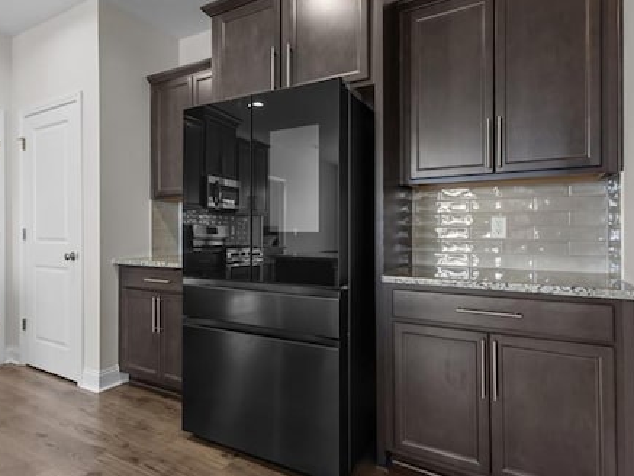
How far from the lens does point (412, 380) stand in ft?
6.71

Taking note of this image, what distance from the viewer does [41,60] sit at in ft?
10.7

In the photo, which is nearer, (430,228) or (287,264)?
(287,264)

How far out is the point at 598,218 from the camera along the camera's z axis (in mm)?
2221

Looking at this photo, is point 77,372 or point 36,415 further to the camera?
point 77,372

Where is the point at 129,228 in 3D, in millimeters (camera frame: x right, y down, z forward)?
(-1486, -74, 3214)

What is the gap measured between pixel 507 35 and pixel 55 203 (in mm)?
3262

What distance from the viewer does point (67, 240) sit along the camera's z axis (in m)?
3.14

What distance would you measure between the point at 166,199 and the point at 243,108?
1660mm

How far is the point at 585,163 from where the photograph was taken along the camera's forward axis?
6.46ft

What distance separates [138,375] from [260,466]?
1.40 metres

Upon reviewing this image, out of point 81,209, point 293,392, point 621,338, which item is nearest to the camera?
point 621,338

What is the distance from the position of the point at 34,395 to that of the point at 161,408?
98cm

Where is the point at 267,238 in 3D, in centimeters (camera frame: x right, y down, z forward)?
(-25, 0, 206)

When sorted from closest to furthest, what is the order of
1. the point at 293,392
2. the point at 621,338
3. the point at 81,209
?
the point at 621,338 < the point at 293,392 < the point at 81,209

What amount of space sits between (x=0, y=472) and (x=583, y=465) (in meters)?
2.56

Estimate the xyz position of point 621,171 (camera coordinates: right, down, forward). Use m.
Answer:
(1.32, -0.29, 1.97)

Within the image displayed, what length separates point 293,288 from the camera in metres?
2.01

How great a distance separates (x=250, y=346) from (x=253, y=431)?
0.42m

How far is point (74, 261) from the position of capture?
3088 millimetres

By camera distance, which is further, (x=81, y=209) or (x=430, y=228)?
(x=81, y=209)

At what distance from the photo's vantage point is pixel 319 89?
6.33ft

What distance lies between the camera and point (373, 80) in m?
2.11
